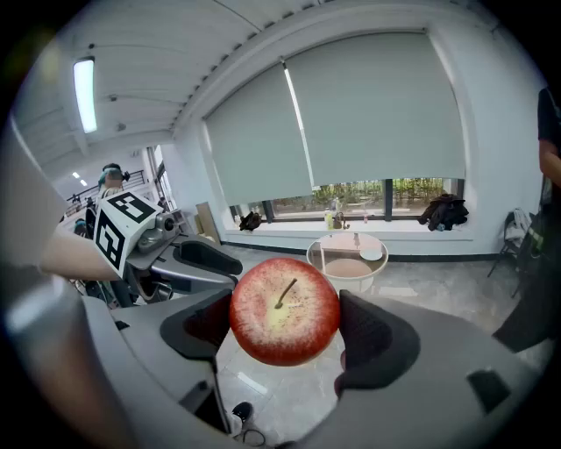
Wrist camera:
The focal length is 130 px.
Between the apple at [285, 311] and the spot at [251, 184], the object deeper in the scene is the spot at [251, 184].
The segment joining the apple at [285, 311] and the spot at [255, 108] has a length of 2.29 metres.
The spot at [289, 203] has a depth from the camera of 2.18 metres.
